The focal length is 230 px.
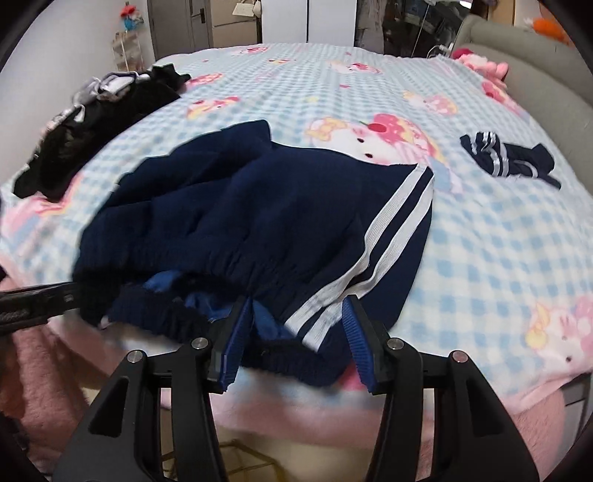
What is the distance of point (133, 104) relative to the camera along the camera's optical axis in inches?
13.00

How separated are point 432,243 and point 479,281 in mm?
59

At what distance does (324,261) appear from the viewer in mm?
128

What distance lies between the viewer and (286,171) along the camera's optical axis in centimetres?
14.8

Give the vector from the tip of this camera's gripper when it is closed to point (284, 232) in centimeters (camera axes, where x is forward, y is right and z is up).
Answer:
(0.1, -0.7, 4.2)

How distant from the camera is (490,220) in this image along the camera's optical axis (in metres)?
0.187

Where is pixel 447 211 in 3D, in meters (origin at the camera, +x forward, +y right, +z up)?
(0.192, 0.153, 0.030)

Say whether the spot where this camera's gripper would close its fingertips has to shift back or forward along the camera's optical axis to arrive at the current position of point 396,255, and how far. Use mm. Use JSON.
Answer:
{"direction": "forward", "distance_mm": 22}

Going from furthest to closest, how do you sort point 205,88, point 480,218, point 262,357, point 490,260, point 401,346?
1. point 205,88
2. point 480,218
3. point 490,260
4. point 262,357
5. point 401,346

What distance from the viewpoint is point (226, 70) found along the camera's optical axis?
61.2 cm

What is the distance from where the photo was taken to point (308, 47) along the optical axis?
2.800ft

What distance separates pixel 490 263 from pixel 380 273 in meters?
0.132

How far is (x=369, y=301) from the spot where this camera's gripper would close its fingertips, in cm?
4.6

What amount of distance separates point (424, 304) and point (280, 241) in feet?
0.364

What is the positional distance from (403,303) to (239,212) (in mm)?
122

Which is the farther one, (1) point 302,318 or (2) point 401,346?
(1) point 302,318

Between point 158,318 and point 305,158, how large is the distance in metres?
0.146

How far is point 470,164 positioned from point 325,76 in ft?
1.534

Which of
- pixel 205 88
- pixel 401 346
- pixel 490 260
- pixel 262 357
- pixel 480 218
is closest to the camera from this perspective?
pixel 401 346

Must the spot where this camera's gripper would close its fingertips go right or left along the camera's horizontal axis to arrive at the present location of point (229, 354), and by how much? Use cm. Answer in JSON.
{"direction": "left", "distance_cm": 2.5}

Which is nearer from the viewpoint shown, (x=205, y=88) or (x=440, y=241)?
(x=440, y=241)

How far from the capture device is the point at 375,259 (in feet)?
0.477

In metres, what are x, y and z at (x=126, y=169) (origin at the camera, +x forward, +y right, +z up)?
(0.247, -0.239, 0.102)

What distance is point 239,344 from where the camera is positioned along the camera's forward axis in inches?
3.42

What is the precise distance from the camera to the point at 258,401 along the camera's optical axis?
0.114 metres

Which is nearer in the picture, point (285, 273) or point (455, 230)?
point (285, 273)

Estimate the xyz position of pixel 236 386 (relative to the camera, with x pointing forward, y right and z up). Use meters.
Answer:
(0.120, -0.037, -0.091)
